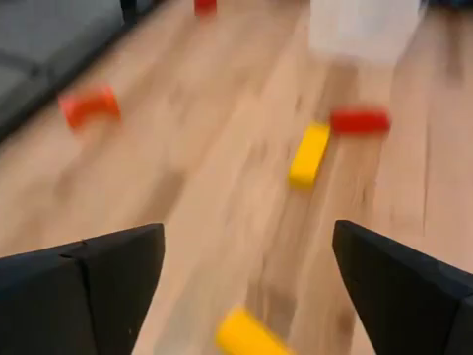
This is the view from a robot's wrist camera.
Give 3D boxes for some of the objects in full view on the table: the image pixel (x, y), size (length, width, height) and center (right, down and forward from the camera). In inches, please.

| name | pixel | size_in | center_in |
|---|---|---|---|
| yellow block | [304, 169] | [3.9, 1.0, 0.7] | [3.2, -1.2, 13.7] |

